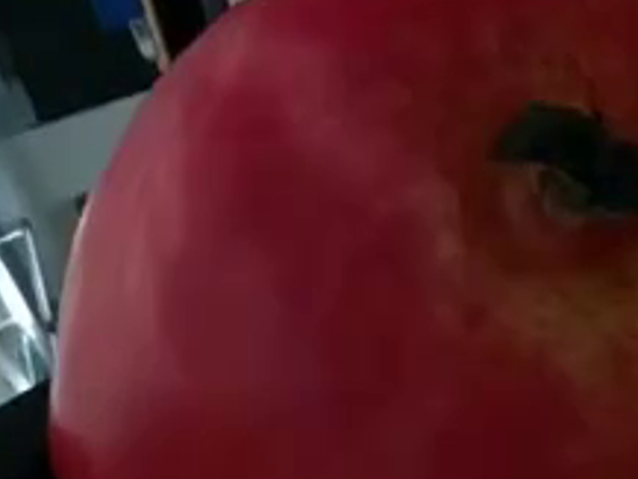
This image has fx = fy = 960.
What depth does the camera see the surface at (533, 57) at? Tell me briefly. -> The depth of the surface at (533, 57) is 0.069 m.
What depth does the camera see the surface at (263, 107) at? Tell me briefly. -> The depth of the surface at (263, 107) is 0.070 m.
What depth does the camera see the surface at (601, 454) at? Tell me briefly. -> The depth of the surface at (601, 454) is 0.060 m.
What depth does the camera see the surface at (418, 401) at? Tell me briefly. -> The depth of the surface at (418, 401) is 0.062 m.
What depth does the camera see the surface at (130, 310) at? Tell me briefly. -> The depth of the surface at (130, 310) is 0.071 m.
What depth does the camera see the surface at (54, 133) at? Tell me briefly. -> The depth of the surface at (54, 133) is 6.165 m.
